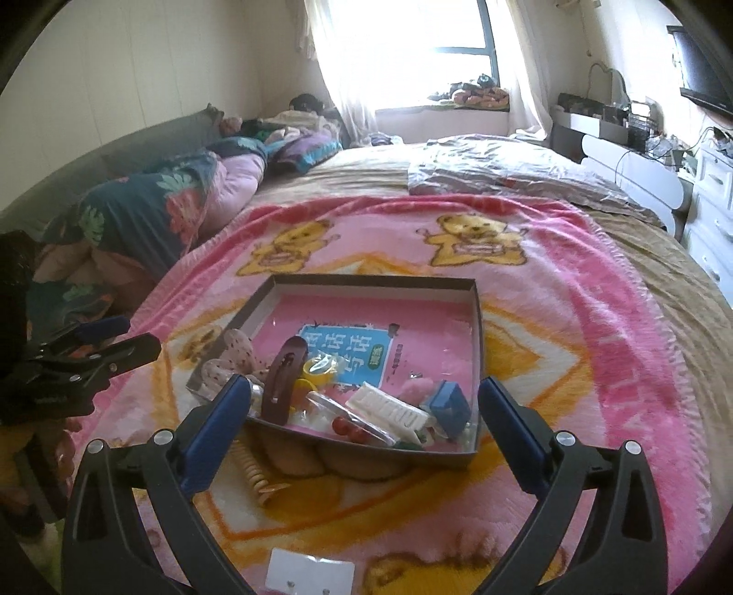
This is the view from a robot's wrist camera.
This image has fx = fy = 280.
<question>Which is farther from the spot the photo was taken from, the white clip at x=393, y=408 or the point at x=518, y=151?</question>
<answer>The point at x=518, y=151.</answer>
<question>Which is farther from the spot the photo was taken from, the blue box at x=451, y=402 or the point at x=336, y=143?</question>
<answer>The point at x=336, y=143.</answer>
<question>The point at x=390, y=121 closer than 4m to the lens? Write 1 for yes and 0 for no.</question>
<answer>1</answer>
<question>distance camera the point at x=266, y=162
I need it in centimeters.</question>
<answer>114.0cm.</answer>
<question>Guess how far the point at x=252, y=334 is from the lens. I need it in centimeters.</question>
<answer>37.5cm.</answer>
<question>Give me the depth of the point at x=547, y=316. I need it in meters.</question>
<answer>0.306m.</answer>
